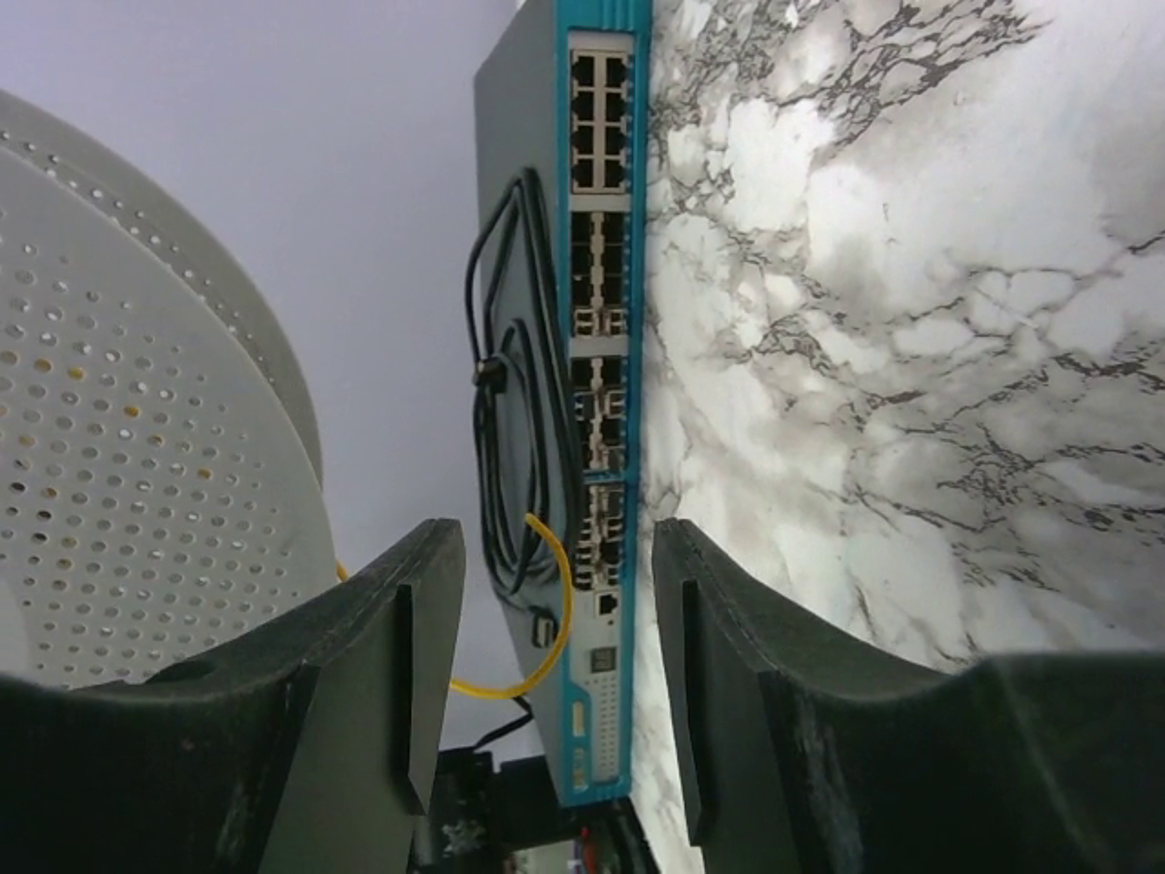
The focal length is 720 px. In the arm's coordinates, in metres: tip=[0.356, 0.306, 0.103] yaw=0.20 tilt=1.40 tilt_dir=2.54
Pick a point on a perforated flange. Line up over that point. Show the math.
Perforated flange: pixel (164, 523)
Going straight down, the gripper lands at: (558, 535)
Error right in the image ~ -0.002 m
Error up in the image ~ 0.006 m
Image right, in the arm's axes = (cos(yaw), sin(yaw)) = (cos(0.20), sin(0.20)) = (0.980, 0.199)
Image up, in the arm's axes = (-sin(yaw), cos(yaw)) = (-0.199, 0.980)
Move = error right * image right + error up * image up = -0.002 * (0.980, 0.199) + 0.006 * (-0.199, 0.980) = (-0.003, 0.005) m
Target = tip + move = (0.356, 0.306) + (-0.003, 0.005) = (0.353, 0.311) m
Length of the move = sqrt((-0.003)**2 + 0.005**2) = 0.006 m
Lined up already (within 0.02 m)? 0.006 < 0.02, so yes
